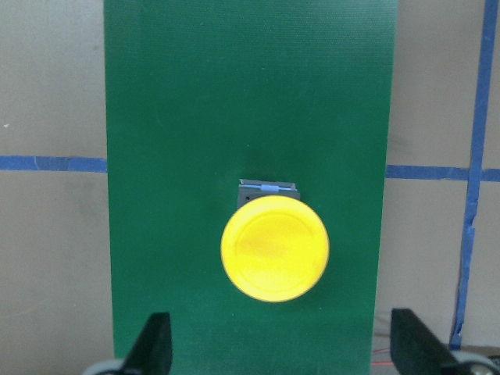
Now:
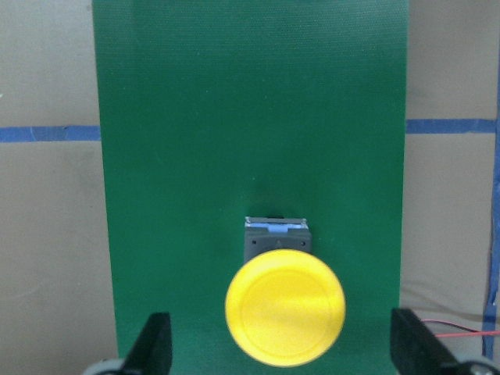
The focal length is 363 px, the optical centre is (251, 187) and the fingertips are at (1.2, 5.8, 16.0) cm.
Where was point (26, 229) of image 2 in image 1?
[25, 252]
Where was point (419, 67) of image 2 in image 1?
[401, 117]
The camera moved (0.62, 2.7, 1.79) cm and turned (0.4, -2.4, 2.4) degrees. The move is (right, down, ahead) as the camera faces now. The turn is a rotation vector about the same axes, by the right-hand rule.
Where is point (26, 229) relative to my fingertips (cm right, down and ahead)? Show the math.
Same point in image 1: (25, 252)
Lens distortion: small
With the camera's turn undone = (25, 252) rotated by (-0.4, 2.4, -2.4) degrees = (48, 262)
Disparity in y = 262 - 229 = 33 px
Pixels from centre = 262 - 187 = 75 px
Depth = (focal length * move down - pixels from centre * move ahead) / disparity = (363 * 2.7 - 75 * 1.79) / 33 = (980.1 - 134.25) / 33 = 845.85 / 33 = 25.6 cm
Right of the camera = (x - centre x) * depth / focal length = (26 - 251) * 25.6 / 363 = -15.9 cm
Down from the camera = (y - centre y) * depth / focal length = (229 - 187) * 25.6 / 363 = 3.0 cm
From the fingertips = (right, down, depth) - fingertips = (-15.9, 3.0, 25.6) - (1.2, 5.8, 16.0) = (-17.1, -2.8, 9.6) cm
Would the fingertips close on that exact spot? no
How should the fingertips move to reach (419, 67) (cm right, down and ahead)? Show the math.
Same point in image 1: (401, 117)
Lens distortion: small
With the camera's turn undone = (401, 117) rotated by (-0.4, 2.4, -2.4) degrees = (416, 112)
Disparity in y = 112 - 67 = 45 px
Pixels from centre = 112 - 187 = -75 px
Depth = (focal length * move down - pixels from centre * move ahead) / disparity = (363 * 2.7 - (-75) * 1.79) / 45 = (980.1 - (-134.25)) / 45 = 1114.35 / 45 = 24.8 cm
Right of the camera = (x - centre x) * depth / focal length = (419 - 251) * 24.8 / 363 = 11.5 cm
Down from the camera = (y - centre y) * depth / focal length = (67 - 187) * 24.8 / 363 = -8.2 cm
From the fingertips = (right, down, depth) - fingertips = (11.5, -8.2, 24.8) - (1.2, 5.8, 16.0) = (10.3, -14.0, 8.8) cm
Would the fingertips close on that exact spot? no
